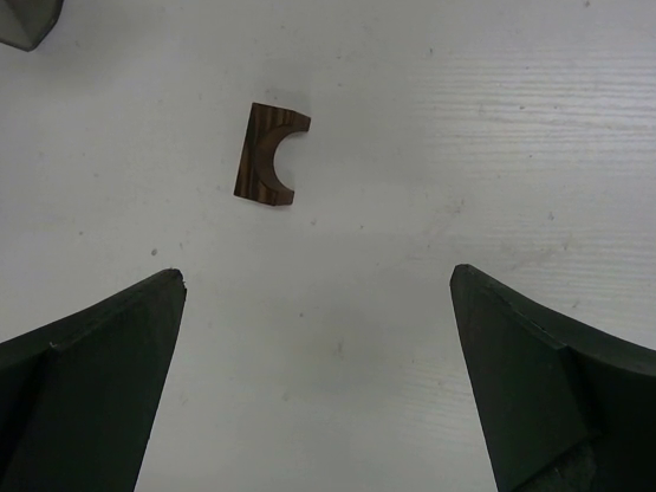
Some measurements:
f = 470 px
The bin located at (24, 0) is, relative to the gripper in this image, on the left.
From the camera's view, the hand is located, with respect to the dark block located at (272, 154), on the right.
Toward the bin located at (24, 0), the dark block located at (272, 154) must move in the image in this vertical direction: up.
